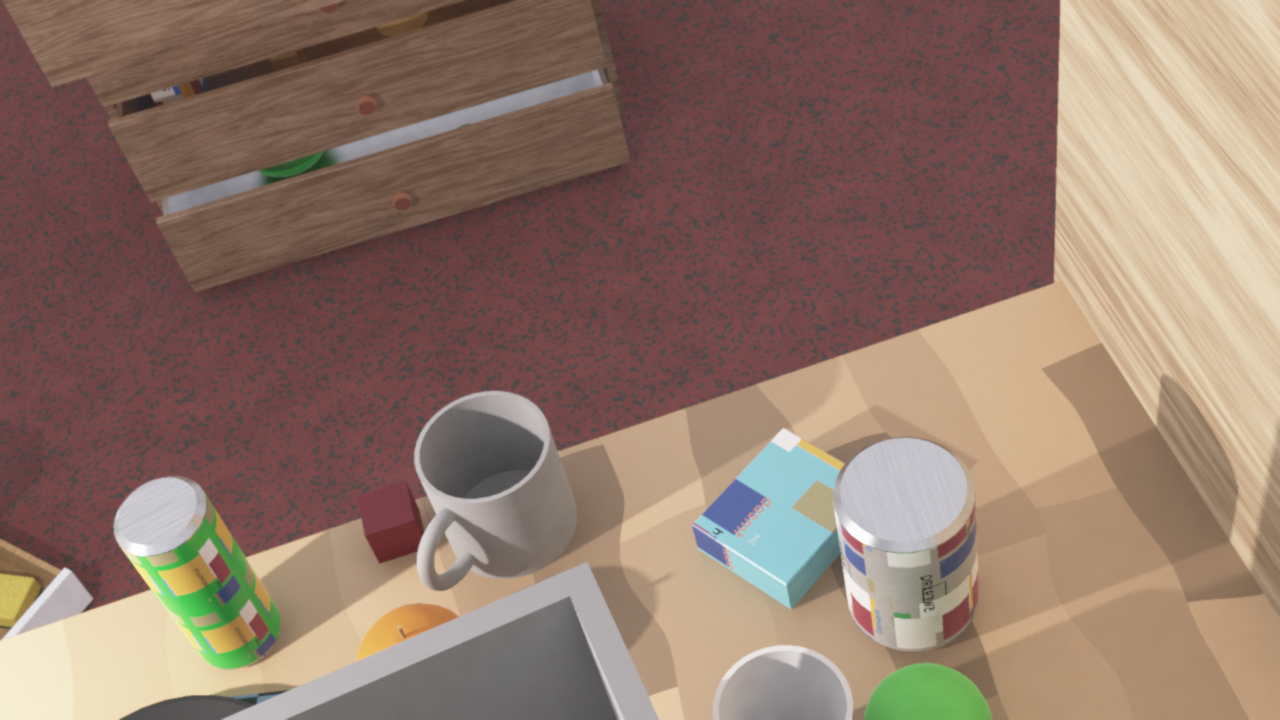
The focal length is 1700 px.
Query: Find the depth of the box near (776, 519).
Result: around 993mm
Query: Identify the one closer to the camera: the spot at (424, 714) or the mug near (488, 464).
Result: the spot at (424, 714)
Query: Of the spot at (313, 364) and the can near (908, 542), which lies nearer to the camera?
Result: the can near (908, 542)
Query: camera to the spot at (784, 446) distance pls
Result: around 1025mm
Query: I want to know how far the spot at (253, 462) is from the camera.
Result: around 2286mm
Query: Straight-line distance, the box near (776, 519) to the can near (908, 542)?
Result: around 135mm
